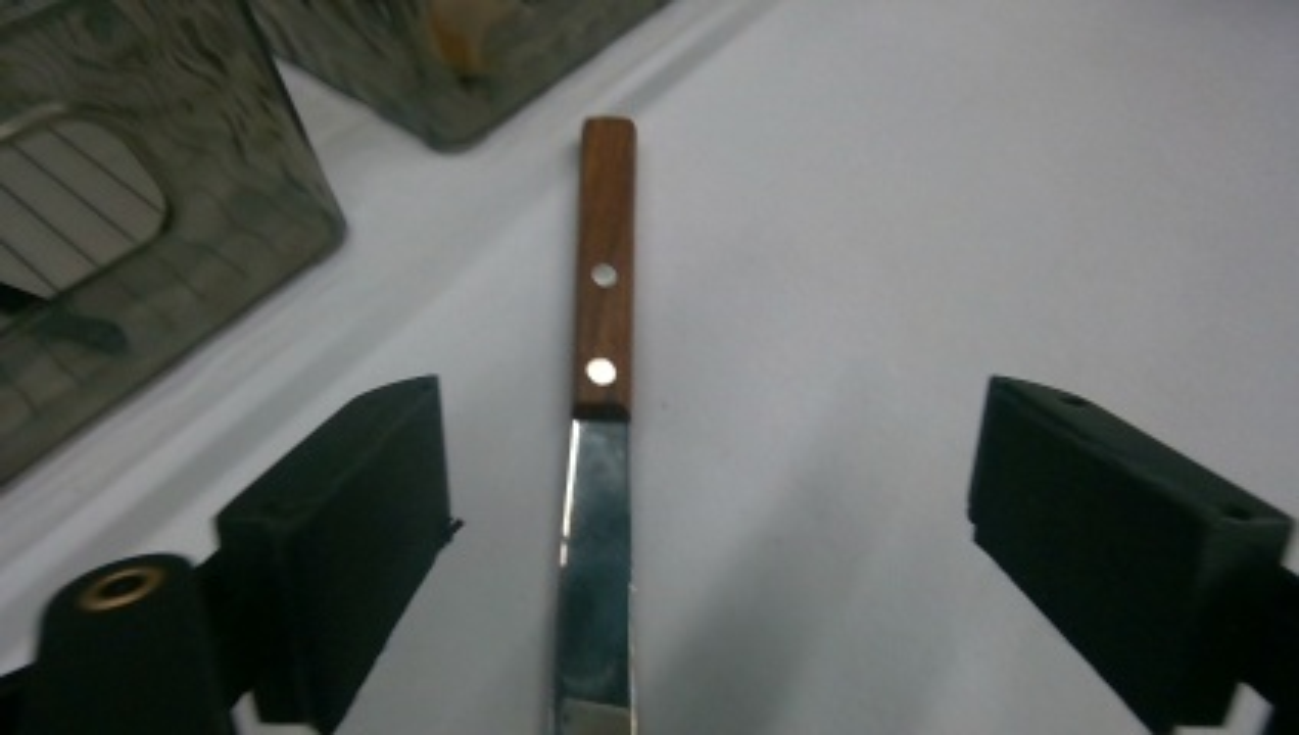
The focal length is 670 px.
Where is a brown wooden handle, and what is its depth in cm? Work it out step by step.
Pixel: (608, 222)
Edges: (578, 267), (633, 268)
Apparent size = √((633 − 578)² + (268 − 267)²) = 55 px
True size ≈ 1.4 cm
Distance = focal length × true size / apparent size = 670 × 1.4 / 55 = 17.1 cm
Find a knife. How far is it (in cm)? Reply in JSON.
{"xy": [592, 607], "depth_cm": 12.7}
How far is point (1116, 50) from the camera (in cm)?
24.0
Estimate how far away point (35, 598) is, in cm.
12.7
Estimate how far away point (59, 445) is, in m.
0.143
